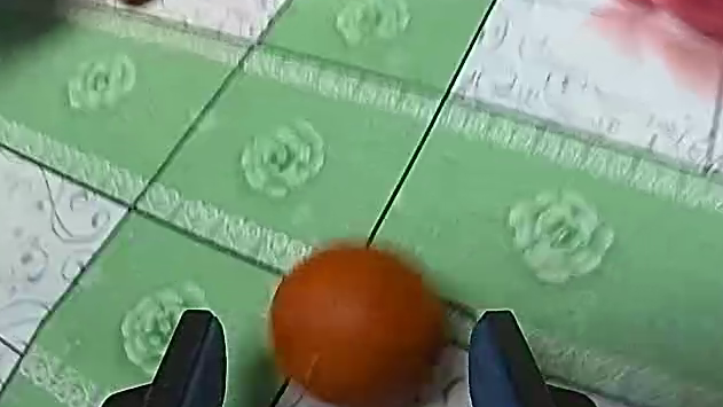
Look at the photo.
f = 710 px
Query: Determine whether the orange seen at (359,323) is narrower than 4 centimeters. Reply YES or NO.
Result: YES
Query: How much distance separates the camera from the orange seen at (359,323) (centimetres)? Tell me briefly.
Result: It's about 11.3 centimeters away.
